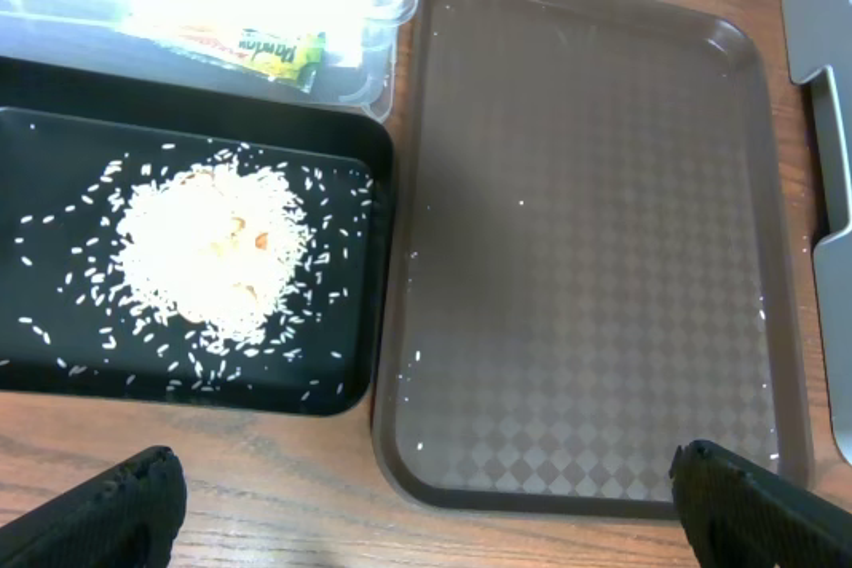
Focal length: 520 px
### Could you estimate how far the black tray at (26, 125) is from the camera in mm?
326

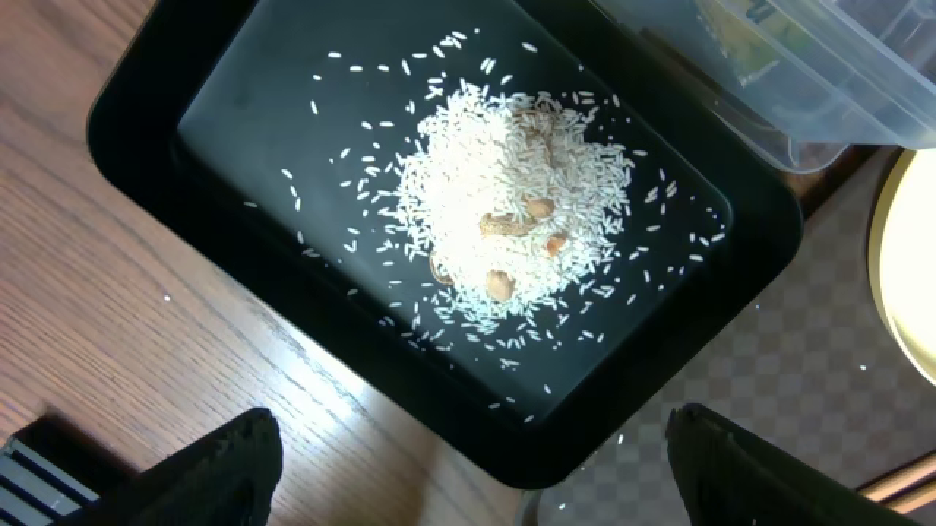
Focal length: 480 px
### Could you estimate how far the black tray at (193, 152) is from the camera in mm?
241

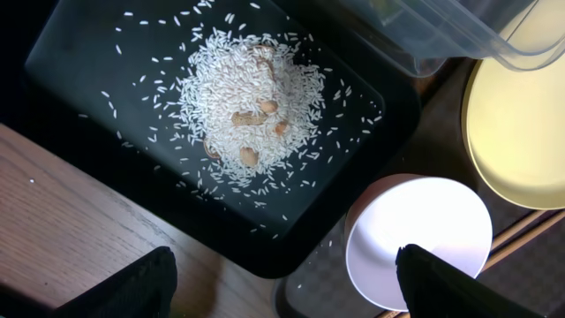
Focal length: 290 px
### Could you estimate how far the black tray at (77, 67) is from the camera in mm?
216

